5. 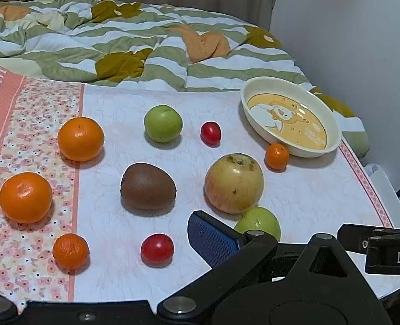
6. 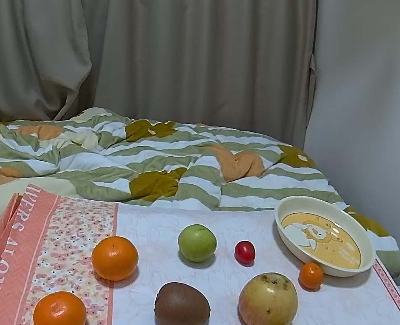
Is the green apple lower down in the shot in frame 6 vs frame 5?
Yes
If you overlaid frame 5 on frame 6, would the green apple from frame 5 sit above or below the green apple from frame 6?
Above
